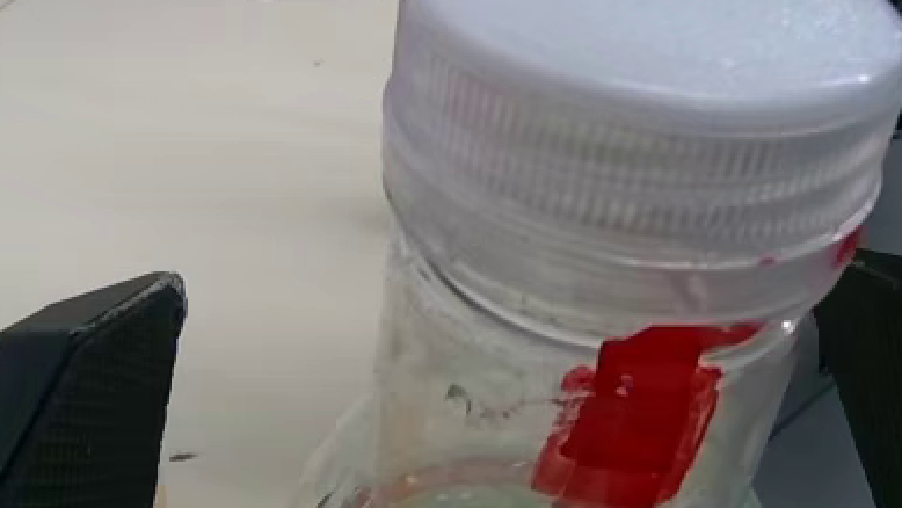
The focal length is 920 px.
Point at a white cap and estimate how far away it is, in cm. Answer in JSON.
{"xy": [645, 103], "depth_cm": 5.7}
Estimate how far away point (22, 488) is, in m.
0.063
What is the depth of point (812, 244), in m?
0.065
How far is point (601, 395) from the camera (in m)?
0.070
